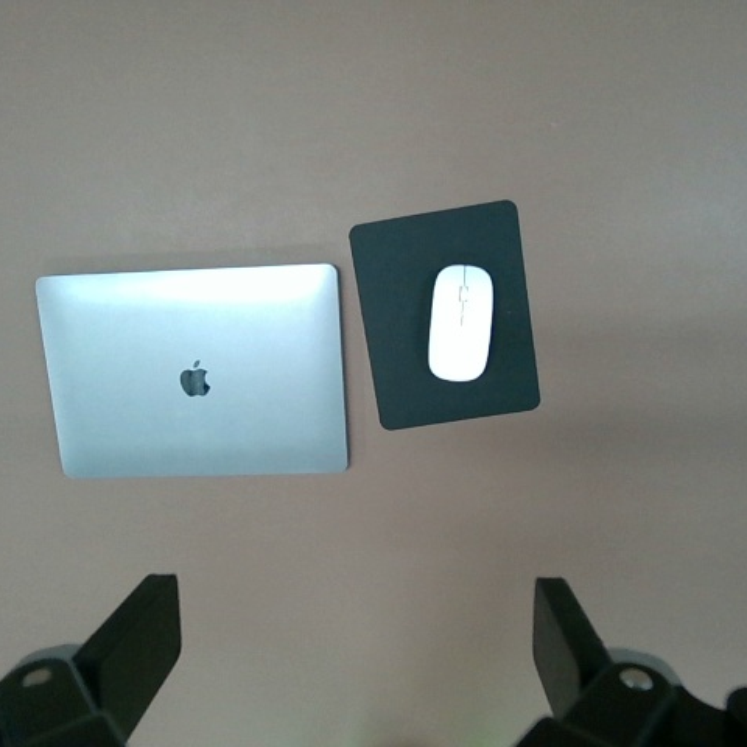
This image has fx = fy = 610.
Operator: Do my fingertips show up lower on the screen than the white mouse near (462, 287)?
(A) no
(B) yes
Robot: (B)
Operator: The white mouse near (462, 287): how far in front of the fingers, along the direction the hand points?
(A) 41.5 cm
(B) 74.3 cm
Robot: (A)
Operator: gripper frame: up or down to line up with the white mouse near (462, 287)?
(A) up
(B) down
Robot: (A)
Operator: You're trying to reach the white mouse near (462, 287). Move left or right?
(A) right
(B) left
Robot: (A)
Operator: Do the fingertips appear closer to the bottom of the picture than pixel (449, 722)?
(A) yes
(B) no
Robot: (B)
